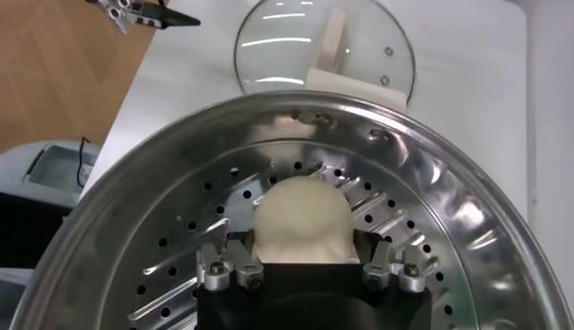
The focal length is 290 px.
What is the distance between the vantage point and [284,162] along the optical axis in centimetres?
25.3

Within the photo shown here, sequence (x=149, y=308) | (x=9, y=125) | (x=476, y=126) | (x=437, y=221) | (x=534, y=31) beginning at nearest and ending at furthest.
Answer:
1. (x=149, y=308)
2. (x=437, y=221)
3. (x=476, y=126)
4. (x=534, y=31)
5. (x=9, y=125)

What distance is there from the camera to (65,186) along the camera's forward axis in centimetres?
90.5

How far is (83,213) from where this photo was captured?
165mm

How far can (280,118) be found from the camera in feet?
0.71

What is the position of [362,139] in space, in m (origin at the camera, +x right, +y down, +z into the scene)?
(0.056, -0.021, 0.228)

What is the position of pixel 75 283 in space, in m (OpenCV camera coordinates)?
(-0.130, 0.071, 0.176)

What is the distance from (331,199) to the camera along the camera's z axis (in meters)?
0.23

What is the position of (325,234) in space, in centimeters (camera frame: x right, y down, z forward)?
(2.6, 5.1, 22.1)

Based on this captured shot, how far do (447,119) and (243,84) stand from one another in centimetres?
31.5

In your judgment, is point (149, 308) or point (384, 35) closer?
point (149, 308)

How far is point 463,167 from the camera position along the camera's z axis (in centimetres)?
18.9

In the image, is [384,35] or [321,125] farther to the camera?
[384,35]

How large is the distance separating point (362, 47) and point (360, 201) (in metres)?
0.31

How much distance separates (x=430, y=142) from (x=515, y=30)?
0.49 m

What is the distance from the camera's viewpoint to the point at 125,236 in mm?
214

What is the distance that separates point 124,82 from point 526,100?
52.89 inches

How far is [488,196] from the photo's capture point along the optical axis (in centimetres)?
18.4

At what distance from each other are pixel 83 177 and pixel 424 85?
3.242ft

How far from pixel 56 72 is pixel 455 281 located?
5.162 feet

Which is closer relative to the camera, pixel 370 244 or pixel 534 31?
pixel 370 244

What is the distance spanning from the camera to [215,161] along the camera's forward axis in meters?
0.24

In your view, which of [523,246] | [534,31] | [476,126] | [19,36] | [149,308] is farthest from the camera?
[19,36]
